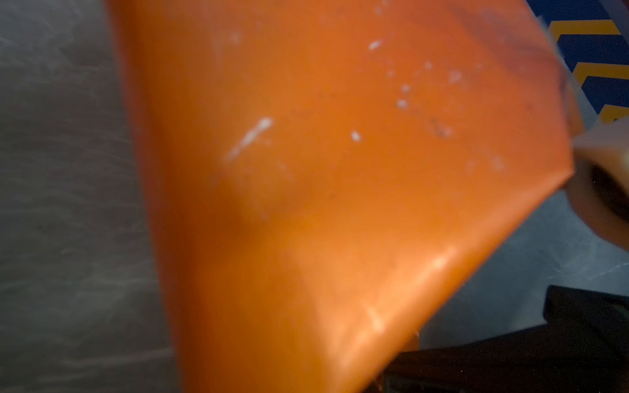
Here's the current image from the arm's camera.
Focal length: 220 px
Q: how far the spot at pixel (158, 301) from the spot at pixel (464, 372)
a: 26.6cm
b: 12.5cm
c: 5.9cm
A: b
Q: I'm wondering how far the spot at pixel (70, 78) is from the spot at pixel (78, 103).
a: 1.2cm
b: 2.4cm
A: a
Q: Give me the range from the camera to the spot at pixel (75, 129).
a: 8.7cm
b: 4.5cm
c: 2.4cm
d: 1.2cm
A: a
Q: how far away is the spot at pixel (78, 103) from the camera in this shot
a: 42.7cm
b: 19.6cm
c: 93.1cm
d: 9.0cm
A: d
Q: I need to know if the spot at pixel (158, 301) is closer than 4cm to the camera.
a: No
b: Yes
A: a
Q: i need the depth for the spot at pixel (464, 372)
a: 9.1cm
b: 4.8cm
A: a
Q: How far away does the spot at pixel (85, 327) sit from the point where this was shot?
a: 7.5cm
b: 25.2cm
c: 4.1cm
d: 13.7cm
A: a
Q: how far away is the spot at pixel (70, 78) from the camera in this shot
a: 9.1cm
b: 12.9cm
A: a
